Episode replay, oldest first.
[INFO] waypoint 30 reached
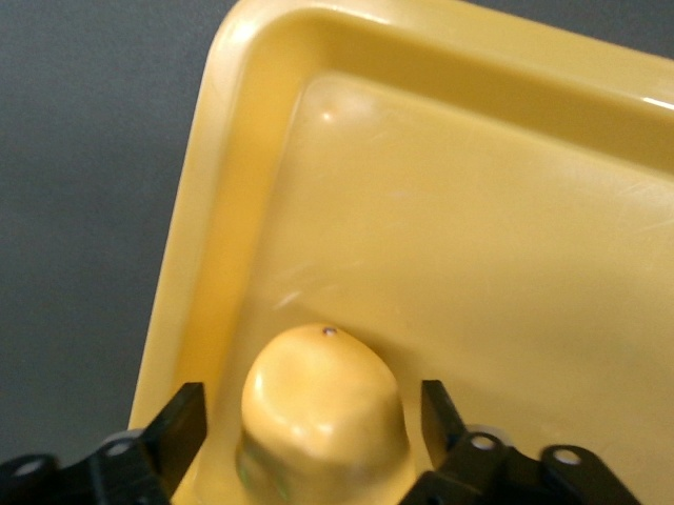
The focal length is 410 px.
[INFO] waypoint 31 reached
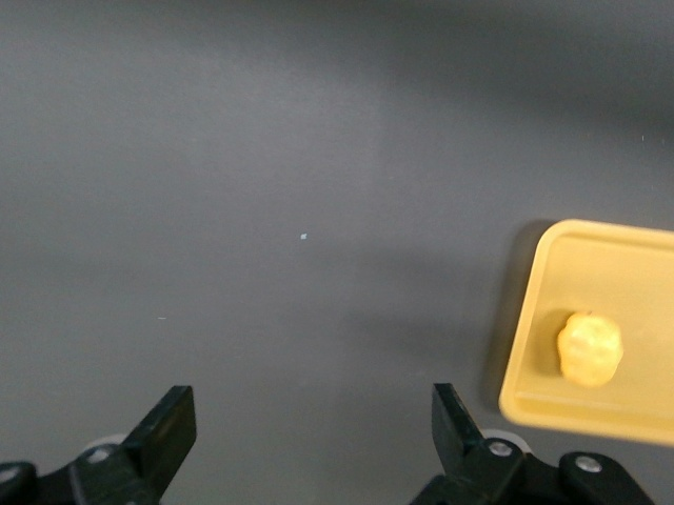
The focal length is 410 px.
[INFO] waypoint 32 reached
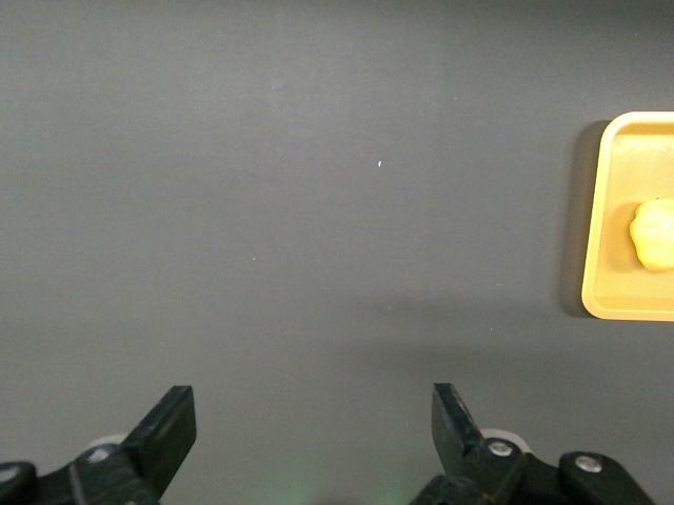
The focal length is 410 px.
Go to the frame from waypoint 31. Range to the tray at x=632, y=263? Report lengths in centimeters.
48.7 centimetres.
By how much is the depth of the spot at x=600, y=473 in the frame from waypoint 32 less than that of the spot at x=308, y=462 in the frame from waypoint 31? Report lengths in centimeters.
47.9 centimetres.
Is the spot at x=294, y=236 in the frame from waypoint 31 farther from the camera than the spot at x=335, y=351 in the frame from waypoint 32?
No.
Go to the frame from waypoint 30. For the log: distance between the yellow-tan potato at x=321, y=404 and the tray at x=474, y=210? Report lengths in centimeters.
9.1 centimetres.
